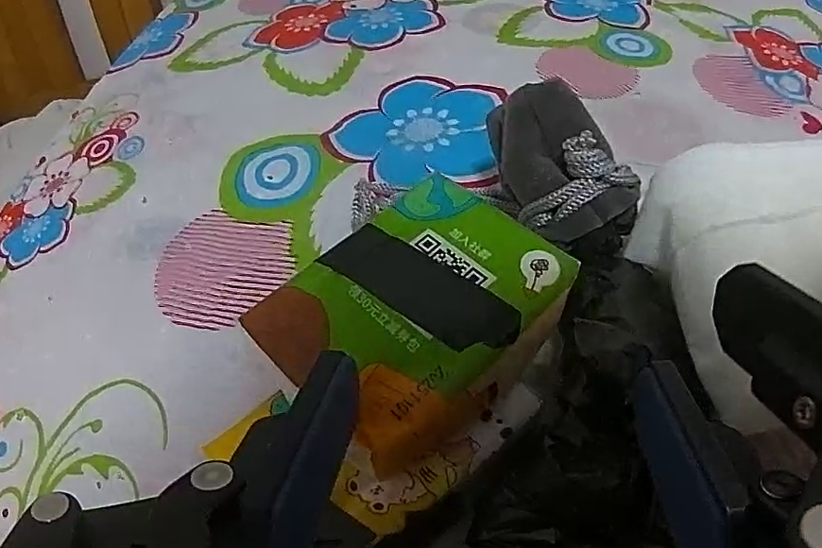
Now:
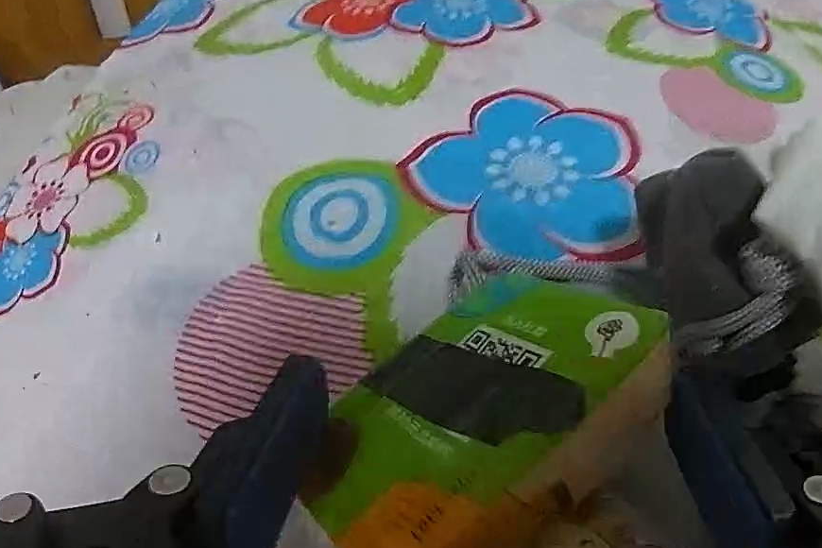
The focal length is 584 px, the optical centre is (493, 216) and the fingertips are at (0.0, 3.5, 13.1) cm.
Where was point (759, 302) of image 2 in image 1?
[575, 183]
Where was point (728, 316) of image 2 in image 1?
[552, 194]
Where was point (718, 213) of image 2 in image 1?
[544, 120]
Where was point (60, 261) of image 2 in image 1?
[69, 224]
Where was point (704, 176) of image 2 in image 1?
[533, 95]
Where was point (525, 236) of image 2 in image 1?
[414, 173]
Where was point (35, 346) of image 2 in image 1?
[49, 280]
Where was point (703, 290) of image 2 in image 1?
[531, 176]
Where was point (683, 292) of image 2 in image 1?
[516, 180]
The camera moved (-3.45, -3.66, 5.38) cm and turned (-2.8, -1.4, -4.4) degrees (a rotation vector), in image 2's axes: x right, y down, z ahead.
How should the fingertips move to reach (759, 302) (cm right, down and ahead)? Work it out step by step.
Same point in image 1: (575, 183)
Lens distortion: too large to triangulate
Depth: about 12.1 cm
Right of the camera: about 6.0 cm
Down from the camera: about 1.9 cm
Offset = (right, down, depth) - fingertips = (6.0, 1.9, 12.1) - (0.0, 3.5, 13.1) = (6.0, -1.6, -1.0) cm
Is that point where the fingertips would close? no
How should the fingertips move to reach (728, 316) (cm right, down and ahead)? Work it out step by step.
Same point in image 1: (552, 194)
Lens distortion: too large to triangulate
Depth: about 12.3 cm
Right of the camera: about 5.3 cm
Down from the camera: about 2.2 cm
Offset = (right, down, depth) - fingertips = (5.3, 2.2, 12.3) - (0.0, 3.5, 13.1) = (5.3, -1.3, -0.8) cm
Is that point where the fingertips would close? no
